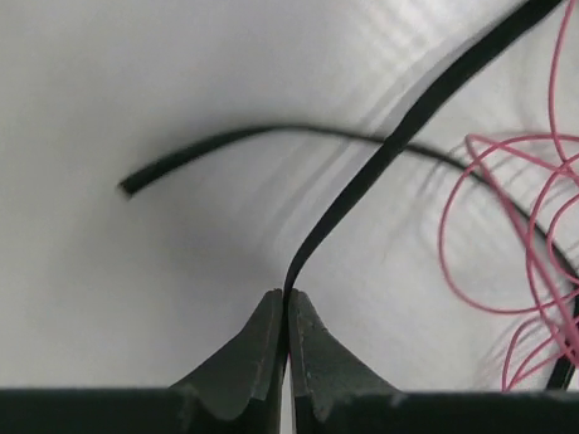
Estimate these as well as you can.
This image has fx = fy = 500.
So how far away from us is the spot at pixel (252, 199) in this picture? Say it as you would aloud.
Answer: Six inches
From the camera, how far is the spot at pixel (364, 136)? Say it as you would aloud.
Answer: Six inches
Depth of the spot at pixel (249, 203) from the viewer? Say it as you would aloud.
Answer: Six inches
